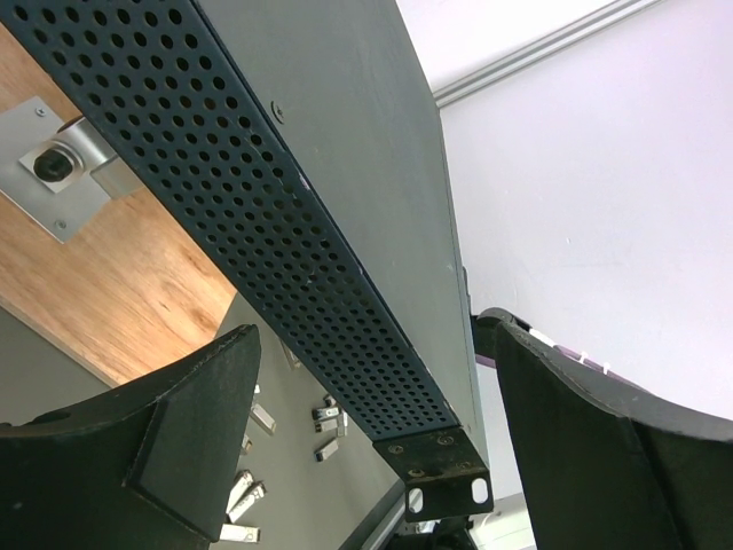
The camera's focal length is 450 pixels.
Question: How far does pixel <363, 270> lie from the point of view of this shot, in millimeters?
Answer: Its depth is about 137 millimeters.

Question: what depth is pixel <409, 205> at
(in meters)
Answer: Approximately 0.224 meters.

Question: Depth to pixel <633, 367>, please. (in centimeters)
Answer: 81.4 centimeters from the camera.

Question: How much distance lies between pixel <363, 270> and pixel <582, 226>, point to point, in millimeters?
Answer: ~831 millimeters

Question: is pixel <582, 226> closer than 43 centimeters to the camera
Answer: No

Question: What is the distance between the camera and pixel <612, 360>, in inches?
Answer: Maybe 32.7 inches.

